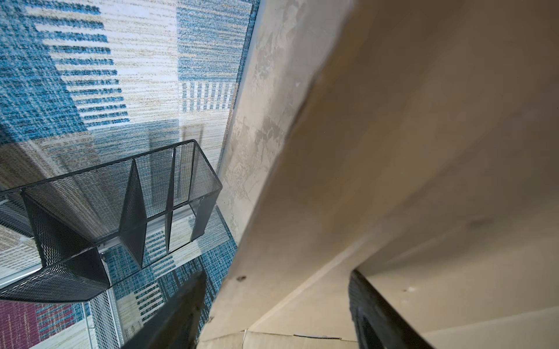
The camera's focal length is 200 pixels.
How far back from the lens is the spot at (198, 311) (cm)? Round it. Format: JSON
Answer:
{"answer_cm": 8}
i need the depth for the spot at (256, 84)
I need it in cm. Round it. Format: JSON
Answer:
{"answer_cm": 34}
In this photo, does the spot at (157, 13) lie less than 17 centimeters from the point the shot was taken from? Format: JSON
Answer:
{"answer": false}
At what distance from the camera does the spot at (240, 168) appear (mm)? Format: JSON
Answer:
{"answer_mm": 479}
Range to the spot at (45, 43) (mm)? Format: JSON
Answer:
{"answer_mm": 226}
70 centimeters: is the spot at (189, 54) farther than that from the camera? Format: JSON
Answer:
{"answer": false}
